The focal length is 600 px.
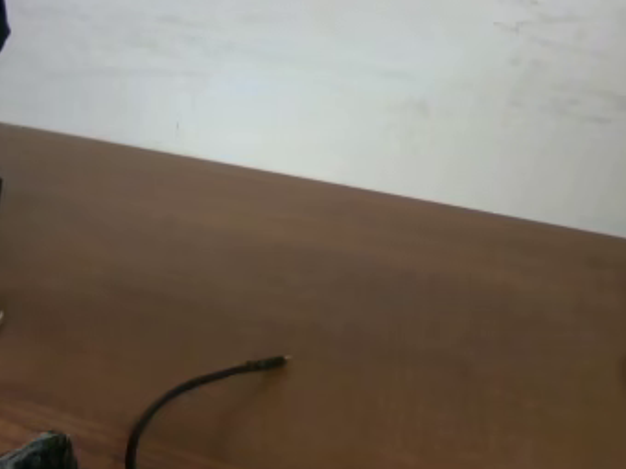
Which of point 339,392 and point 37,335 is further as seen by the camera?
point 37,335

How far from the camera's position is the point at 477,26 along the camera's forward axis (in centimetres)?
54.2

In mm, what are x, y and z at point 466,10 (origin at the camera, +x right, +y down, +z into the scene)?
(141, -206, 539)

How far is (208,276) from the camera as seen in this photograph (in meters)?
0.47

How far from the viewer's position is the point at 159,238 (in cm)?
52.3

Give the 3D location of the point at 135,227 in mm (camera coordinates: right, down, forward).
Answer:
(-153, -6, 537)

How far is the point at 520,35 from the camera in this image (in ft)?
1.75

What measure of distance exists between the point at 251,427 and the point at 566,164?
16.07 inches

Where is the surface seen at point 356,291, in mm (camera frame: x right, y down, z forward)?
(35, 45, 465)

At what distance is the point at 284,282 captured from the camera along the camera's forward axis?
47.3 centimetres

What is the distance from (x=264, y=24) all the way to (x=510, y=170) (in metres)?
0.29

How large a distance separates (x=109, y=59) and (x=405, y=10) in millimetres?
327

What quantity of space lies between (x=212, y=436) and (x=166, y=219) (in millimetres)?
270

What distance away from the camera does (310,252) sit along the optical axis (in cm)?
51.5

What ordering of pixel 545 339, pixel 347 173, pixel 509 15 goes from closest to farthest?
1. pixel 545 339
2. pixel 509 15
3. pixel 347 173

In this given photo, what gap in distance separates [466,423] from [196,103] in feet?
1.51

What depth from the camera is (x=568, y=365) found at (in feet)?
1.30

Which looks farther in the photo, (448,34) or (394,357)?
(448,34)

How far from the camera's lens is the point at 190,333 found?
0.41m

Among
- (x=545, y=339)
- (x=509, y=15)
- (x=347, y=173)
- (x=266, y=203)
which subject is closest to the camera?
(x=545, y=339)

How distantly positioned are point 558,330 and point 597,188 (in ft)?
0.67

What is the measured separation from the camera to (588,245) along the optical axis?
0.56 meters

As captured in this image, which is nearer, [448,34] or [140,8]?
[448,34]
